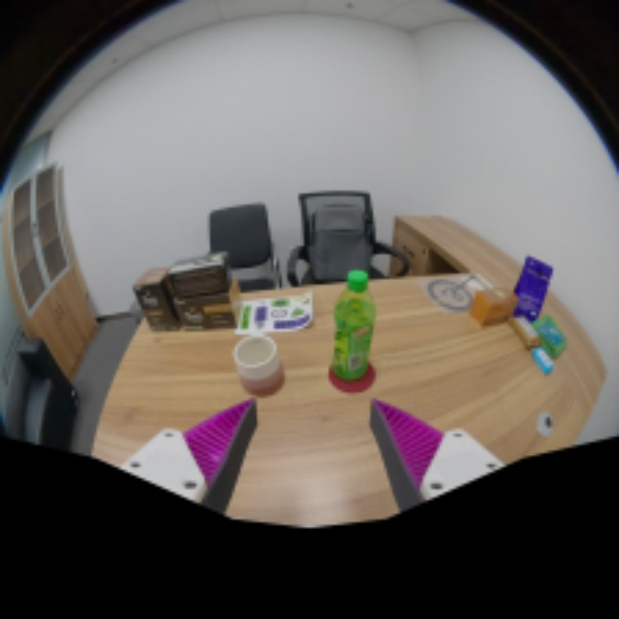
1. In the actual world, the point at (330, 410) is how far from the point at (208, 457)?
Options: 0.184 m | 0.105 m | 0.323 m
0.323 m
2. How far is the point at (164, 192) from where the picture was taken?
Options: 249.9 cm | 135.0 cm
135.0 cm
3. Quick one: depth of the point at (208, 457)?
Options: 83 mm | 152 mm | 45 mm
83 mm
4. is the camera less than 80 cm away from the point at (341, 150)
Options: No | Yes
No
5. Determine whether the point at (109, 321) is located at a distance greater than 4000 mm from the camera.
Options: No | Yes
No
